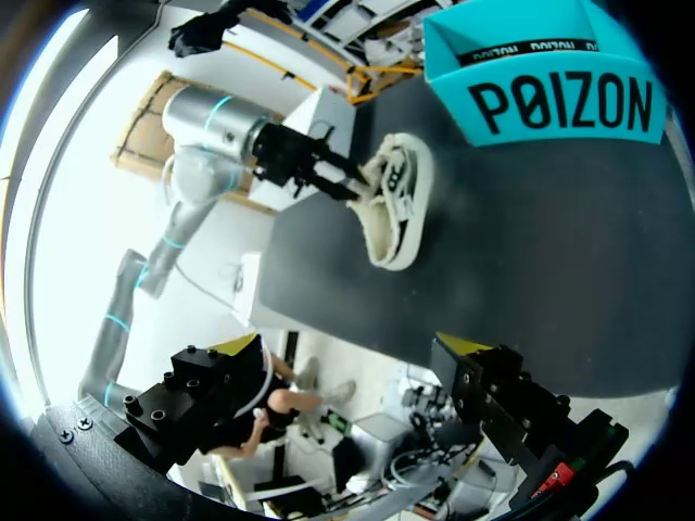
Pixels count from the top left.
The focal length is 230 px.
[request] depth of pixel x=317, y=107
(in centimeters)
[reply] It's 52.8 centimetres away.
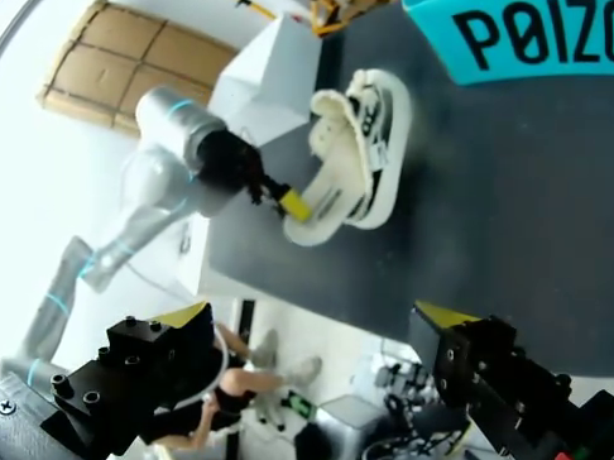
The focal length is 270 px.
[request] depth of pixel x=354, y=206
(in centimeters)
[reply] It's 32.6 centimetres away.
